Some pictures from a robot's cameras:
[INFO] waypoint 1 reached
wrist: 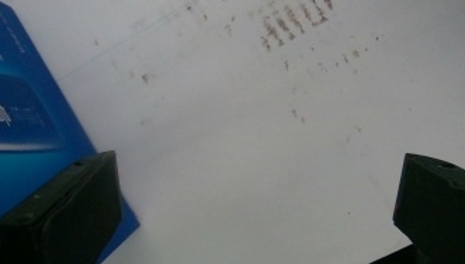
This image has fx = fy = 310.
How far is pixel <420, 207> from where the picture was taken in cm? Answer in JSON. {"answer_cm": 8.3}
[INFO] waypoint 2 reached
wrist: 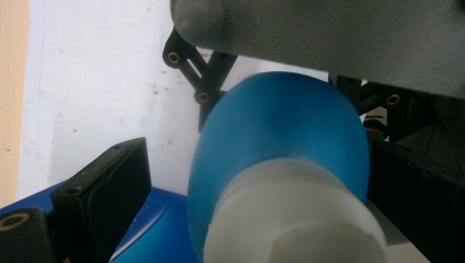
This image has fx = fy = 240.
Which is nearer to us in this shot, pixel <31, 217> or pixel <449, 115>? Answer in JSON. {"answer": "pixel <31, 217>"}
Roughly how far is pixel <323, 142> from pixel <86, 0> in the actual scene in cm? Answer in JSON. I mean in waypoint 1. {"answer_cm": 26.1}
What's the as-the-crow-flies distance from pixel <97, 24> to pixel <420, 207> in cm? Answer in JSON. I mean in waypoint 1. {"answer_cm": 30.0}
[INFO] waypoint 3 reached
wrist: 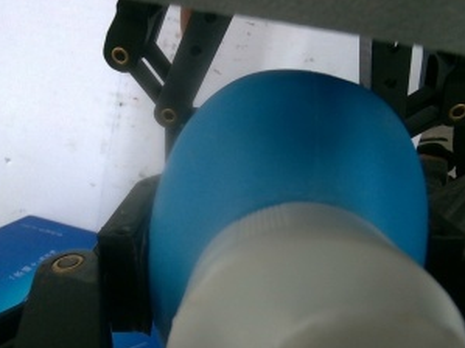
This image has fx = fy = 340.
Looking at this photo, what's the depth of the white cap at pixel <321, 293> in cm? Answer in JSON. {"answer_cm": 4.6}
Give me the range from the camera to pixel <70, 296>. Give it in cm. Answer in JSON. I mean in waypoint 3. {"answer_cm": 6.9}
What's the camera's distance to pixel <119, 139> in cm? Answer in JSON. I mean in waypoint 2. {"answer_cm": 36.9}
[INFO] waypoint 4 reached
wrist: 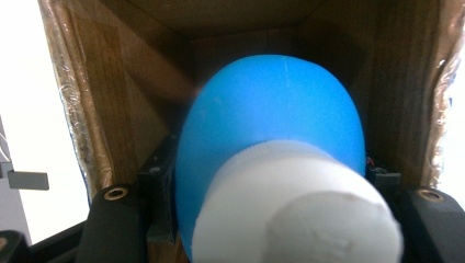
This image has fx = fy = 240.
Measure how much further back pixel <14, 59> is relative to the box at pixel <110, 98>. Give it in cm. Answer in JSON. {"answer_cm": 16.4}
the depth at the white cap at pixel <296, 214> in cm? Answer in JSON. {"answer_cm": 4.9}
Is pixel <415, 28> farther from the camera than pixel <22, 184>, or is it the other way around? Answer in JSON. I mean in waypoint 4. {"answer": "pixel <22, 184>"}
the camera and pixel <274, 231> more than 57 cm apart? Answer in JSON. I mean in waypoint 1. {"answer": false}
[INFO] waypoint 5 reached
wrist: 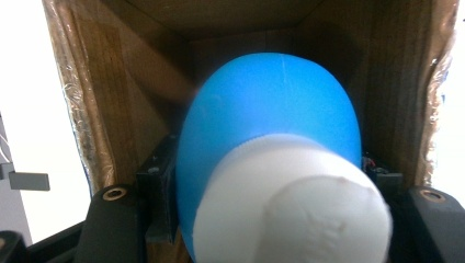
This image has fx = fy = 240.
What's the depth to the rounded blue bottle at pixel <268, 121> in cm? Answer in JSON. {"answer_cm": 6.9}
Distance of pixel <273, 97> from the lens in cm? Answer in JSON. {"answer_cm": 7.0}
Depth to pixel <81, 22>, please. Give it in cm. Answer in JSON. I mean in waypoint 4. {"answer_cm": 6.5}
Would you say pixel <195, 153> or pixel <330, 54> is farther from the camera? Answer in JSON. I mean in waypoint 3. {"answer": "pixel <330, 54>"}
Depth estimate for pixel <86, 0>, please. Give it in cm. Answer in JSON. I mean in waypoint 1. {"answer_cm": 29.0}
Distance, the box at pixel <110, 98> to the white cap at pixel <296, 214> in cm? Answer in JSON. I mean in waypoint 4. {"answer_cm": 6.6}
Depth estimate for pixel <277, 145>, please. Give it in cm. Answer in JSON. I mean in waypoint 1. {"answer_cm": 28.9}
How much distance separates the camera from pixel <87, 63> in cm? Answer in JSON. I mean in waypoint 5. {"answer_cm": 6.7}
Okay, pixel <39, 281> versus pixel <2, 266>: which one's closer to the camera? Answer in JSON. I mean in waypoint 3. {"answer": "pixel <39, 281>"}
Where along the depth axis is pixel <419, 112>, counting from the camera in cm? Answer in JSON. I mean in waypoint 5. {"answer_cm": 6.4}
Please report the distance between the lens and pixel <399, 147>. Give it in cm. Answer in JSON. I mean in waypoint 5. {"answer_cm": 6.8}
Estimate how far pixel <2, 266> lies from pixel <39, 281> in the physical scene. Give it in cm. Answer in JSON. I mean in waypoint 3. {"answer_cm": 26.5}
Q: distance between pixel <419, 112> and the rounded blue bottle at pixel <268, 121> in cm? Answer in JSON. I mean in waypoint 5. {"answer_cm": 4.0}
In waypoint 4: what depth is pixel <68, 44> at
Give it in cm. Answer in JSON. {"answer_cm": 6.1}
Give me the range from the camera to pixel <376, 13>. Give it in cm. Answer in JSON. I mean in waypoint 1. {"answer_cm": 27.9}
